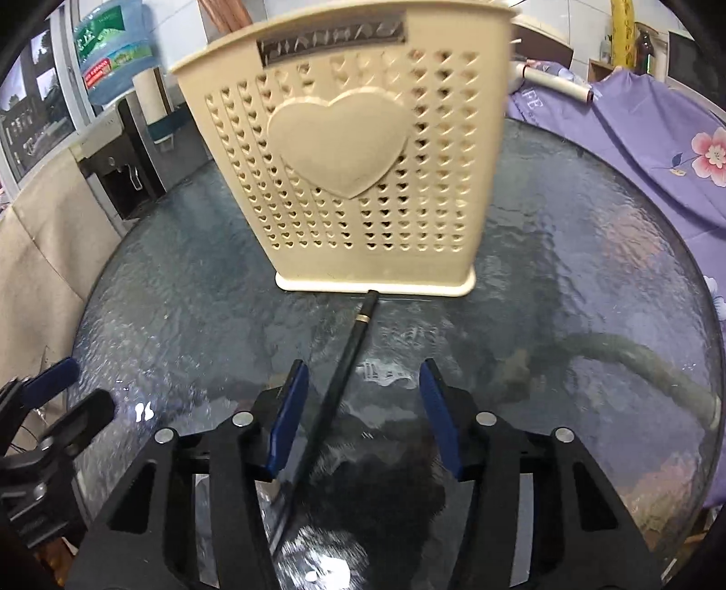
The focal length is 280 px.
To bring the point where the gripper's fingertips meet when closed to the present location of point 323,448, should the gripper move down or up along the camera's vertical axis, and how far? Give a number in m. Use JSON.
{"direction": "down", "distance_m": 0.040}

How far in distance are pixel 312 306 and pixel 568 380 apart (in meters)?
0.165

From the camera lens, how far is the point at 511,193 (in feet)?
0.768

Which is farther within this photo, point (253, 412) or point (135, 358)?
point (135, 358)

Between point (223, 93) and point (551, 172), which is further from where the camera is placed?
point (551, 172)

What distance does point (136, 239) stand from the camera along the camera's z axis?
0.966ft

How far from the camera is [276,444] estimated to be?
7.0 cm

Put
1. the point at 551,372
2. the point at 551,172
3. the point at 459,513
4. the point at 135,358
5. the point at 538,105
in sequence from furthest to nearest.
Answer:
the point at 538,105 → the point at 551,172 → the point at 135,358 → the point at 551,372 → the point at 459,513

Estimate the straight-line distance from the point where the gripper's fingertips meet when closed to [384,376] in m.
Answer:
0.018

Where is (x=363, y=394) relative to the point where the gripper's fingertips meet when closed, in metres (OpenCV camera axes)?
(-0.001, 0.016, 0.009)

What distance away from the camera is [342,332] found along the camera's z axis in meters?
0.163

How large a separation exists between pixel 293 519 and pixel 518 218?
0.868ft

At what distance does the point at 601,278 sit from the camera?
158 mm

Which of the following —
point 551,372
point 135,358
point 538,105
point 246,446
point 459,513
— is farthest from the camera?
point 538,105

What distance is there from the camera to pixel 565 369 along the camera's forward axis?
12.5cm

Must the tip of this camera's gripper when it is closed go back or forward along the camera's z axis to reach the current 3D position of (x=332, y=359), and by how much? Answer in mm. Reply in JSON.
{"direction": "forward", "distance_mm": 23}

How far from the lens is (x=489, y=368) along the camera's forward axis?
0.135 meters

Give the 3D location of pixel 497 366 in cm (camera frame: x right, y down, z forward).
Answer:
(7.3, 3.9, 13.5)

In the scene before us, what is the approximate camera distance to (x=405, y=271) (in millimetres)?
161

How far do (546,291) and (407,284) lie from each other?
0.320 feet

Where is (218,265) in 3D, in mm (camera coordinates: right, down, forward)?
(-126, -24, 220)

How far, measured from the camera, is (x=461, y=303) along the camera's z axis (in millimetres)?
164

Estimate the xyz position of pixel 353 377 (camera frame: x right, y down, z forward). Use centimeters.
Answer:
(-0.5, 4.5, 14.4)

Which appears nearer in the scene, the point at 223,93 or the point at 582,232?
the point at 223,93

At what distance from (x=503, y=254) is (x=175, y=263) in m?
0.296

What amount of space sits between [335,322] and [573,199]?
0.897 ft

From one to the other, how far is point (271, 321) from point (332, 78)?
0.473ft
